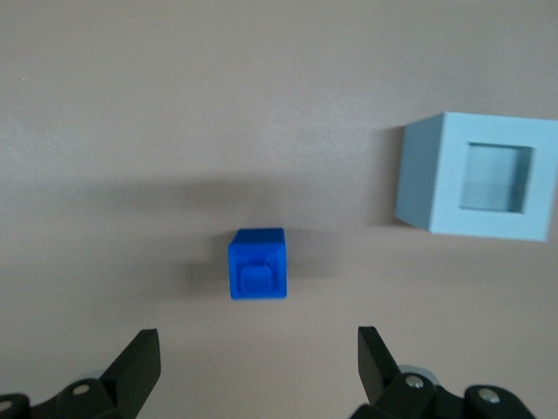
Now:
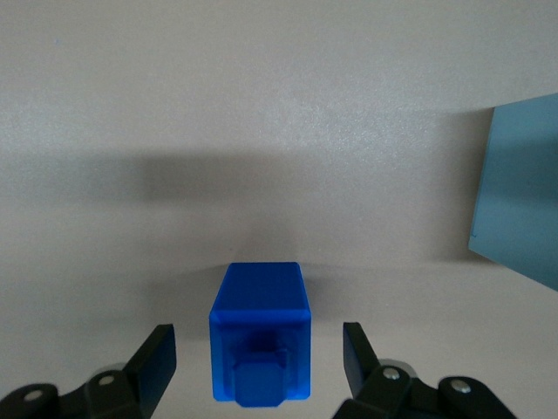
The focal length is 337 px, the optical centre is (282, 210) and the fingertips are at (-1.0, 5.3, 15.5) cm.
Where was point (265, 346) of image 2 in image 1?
[260, 261]
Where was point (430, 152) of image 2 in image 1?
[365, 154]
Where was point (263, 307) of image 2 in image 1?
[259, 242]
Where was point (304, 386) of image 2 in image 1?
[282, 288]
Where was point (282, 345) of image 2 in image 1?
[269, 260]
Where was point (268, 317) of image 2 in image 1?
[261, 246]
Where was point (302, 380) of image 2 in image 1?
[281, 284]
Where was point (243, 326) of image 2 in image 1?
[247, 252]
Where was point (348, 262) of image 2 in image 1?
[316, 227]
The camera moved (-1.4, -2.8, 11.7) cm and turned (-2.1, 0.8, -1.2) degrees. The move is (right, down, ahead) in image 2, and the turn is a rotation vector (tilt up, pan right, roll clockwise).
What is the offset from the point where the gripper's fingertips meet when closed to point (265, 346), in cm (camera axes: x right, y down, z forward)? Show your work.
In image 1: (260, 261)
Lens distortion: small
With the camera's turn undone = (260, 261) rotated by (2.1, -0.8, 1.2) degrees = (254, 248)
Shift in y = 248 - 346 = -98 px
Pixels from centre = 248 - 210 = 38 px
Depth = (focal length * move down - pixels from centre * move ahead) / shift = (337 * (-2.8) - 38 * 11.7) / (-98) = (-943.6 - 444.6) / (-98) = -1388.2 / (-98) = 14.2 cm
Right of the camera = (x - centre x) * depth / focal length = (265 - 282) * 14.2 / 337 = -0.7 cm
Down from the camera = (y - centre y) * depth / focal length = (346 - 210) * 14.2 / 337 = 5.7 cm
Offset = (right, down, depth) - fingertips = (-0.7, 5.7, 14.2) - (-1.0, 5.3, 15.5) = (0.3, 0.4, -1.3) cm
If I closed now, would that point be between the fingertips? yes
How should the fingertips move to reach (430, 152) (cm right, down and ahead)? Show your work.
In image 1: (365, 154)
Lens distortion: small
With the camera's turn undone = (365, 154) rotated by (2.1, -0.8, 1.2) degrees = (362, 143)
Shift in x = 362 - 430 = -68 px
Pixels from centre = 362 - 282 = 80 px
Depth = (focal length * move right - pixels from centre * move ahead) / shift = (337 * (-1.4) - 80 * 11.7) / (-68) = (-471.8 - 936) / (-68) = -1407.8 / (-68) = 20.7 cm
Right of the camera = (x - centre x) * depth / focal length = (430 - 282) * 20.7 / 337 = 9.1 cm
Down from the camera = (y - centre y) * depth / focal length = (152 - 210) * 20.7 / 337 = -3.6 cm
Offset = (right, down, depth) - fingertips = (9.1, -3.6, 20.7) - (-1.0, 5.3, 15.5) = (10.1, -8.9, 5.2) cm
If I closed now, would that point be between the fingertips? no
